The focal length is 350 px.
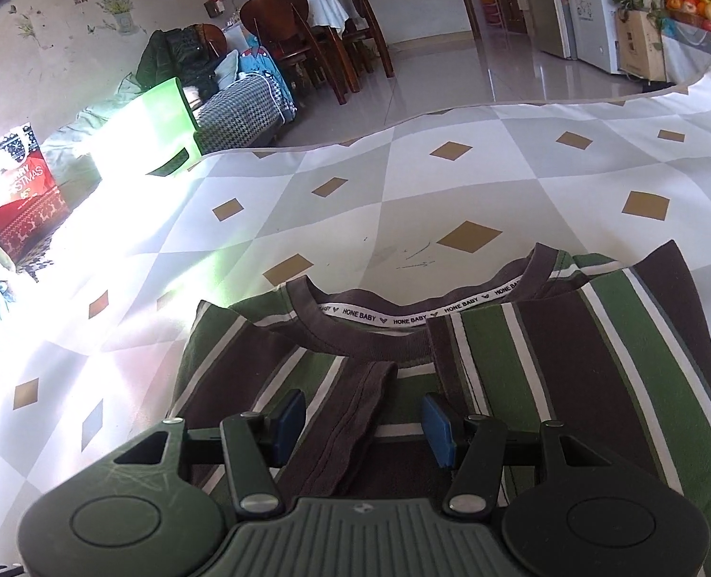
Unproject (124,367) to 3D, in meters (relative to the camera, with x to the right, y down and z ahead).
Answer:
(-0.237, 0.076, 0.300)

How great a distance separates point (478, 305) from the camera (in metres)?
0.192

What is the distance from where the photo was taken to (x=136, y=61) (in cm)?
139.0

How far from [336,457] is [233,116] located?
4.609 ft

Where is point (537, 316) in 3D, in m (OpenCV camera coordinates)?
(0.093, 0.013, 0.163)

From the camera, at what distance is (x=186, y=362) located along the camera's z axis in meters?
0.219

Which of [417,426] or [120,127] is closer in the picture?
[417,426]

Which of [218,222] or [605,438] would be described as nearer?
[605,438]

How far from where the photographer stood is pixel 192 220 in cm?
52.1

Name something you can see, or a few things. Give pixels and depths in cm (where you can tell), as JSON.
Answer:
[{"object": "red bag", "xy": [22, 195]}, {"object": "tablecloth", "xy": [455, 186], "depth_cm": 35.7}, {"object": "collar", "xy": [407, 318], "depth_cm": 20.5}, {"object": "fridge", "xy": [592, 29]}]

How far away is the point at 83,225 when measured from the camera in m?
0.612

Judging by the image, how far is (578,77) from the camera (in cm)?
151.0

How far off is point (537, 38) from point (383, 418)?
10.828 feet

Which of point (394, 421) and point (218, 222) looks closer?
point (394, 421)

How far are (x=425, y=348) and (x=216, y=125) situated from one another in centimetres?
127.0

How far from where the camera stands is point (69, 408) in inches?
11.39

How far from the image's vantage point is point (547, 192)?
30.4 centimetres

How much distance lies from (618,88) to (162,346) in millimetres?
2177
